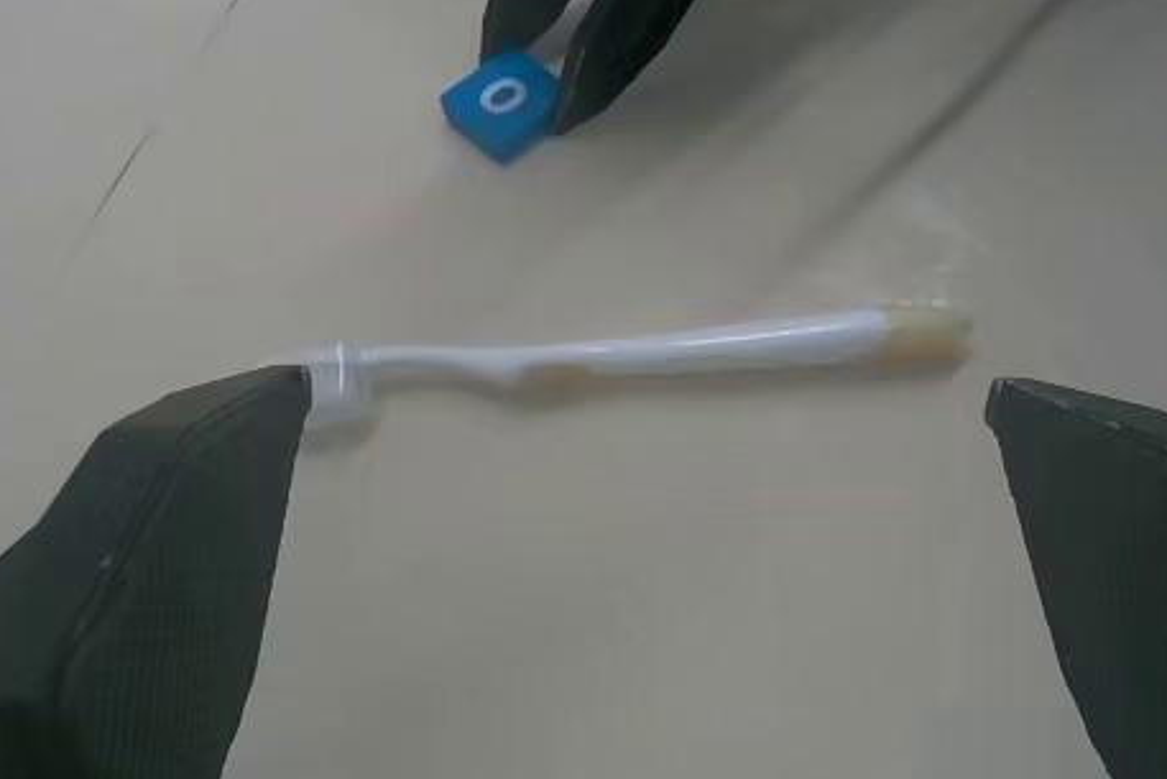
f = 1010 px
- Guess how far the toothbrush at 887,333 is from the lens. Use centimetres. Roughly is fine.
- 25cm.
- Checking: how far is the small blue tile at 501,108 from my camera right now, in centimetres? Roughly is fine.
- 32cm.
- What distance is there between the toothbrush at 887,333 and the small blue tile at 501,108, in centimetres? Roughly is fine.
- 14cm.
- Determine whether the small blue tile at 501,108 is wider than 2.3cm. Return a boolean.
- True
